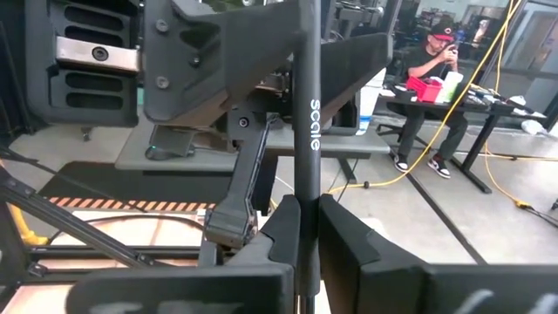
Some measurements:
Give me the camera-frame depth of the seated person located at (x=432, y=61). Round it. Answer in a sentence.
The image puts the seated person located at (x=432, y=61) at a depth of 2.5 metres.
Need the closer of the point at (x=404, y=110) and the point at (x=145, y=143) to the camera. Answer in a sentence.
Between the point at (x=404, y=110) and the point at (x=145, y=143), the lens is nearest to the point at (x=145, y=143).
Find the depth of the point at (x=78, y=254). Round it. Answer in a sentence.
In this image, the depth of the point at (x=78, y=254) is roughly 0.5 metres.
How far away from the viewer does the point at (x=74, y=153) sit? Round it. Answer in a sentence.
The image puts the point at (x=74, y=153) at a depth of 2.1 metres.
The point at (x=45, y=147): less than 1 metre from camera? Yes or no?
No
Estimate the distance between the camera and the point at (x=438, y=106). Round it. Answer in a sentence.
The range from the camera to the point at (x=438, y=106) is 2.2 metres.
